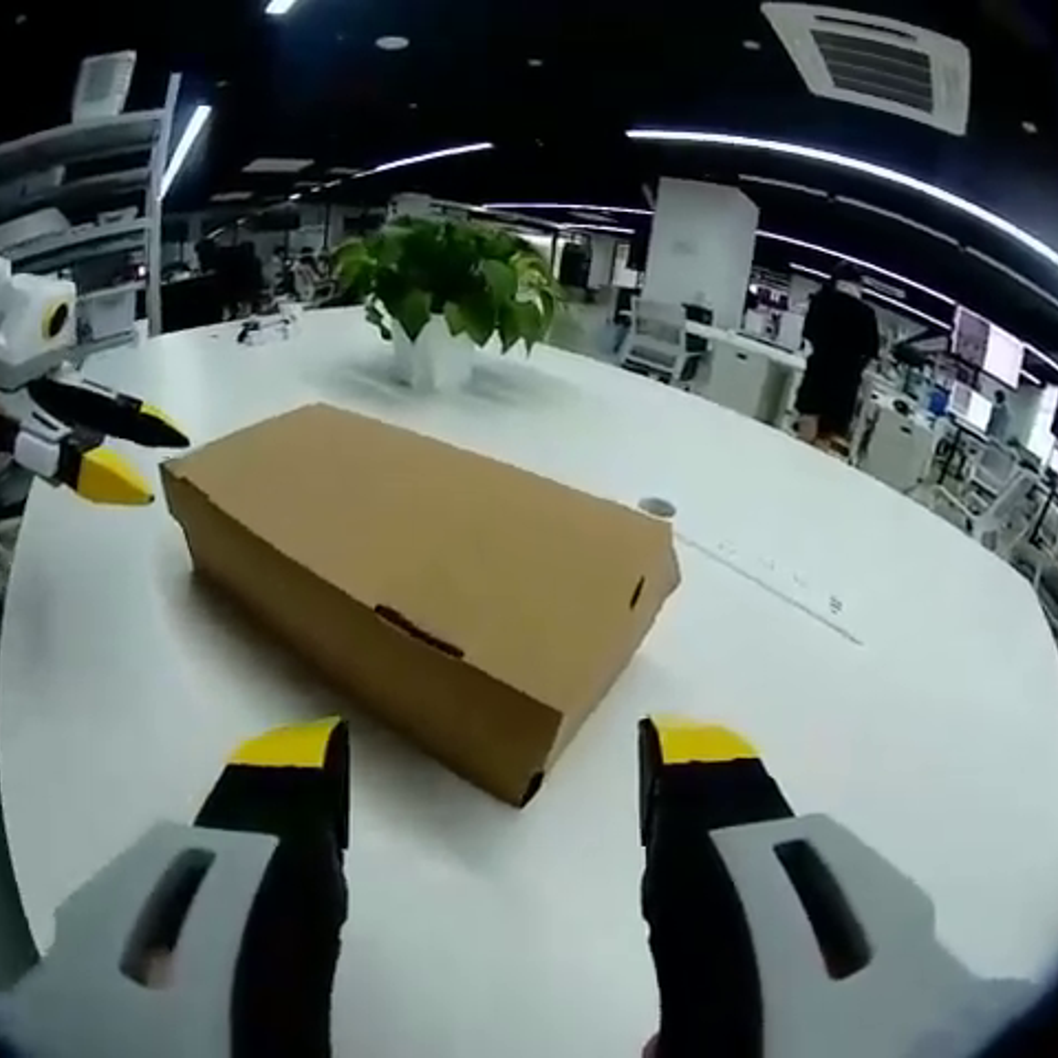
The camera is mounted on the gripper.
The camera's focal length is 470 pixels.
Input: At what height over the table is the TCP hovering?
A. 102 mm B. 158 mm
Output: A. 102 mm
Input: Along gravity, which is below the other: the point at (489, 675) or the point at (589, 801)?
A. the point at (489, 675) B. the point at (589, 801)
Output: B. the point at (589, 801)
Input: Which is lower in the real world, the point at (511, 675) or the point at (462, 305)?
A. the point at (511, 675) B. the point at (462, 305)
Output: A. the point at (511, 675)
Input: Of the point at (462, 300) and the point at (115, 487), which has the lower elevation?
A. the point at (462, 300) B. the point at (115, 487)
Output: B. the point at (115, 487)
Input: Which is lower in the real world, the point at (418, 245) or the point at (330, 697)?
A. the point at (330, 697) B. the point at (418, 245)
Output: A. the point at (330, 697)
